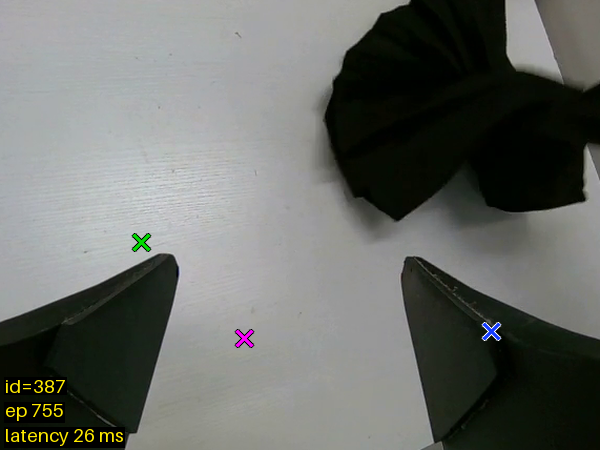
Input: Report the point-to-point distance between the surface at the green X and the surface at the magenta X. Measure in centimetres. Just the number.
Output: 14.1
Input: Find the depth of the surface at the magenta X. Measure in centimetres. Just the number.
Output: 42.3
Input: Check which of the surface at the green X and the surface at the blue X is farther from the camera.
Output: surface at the green X
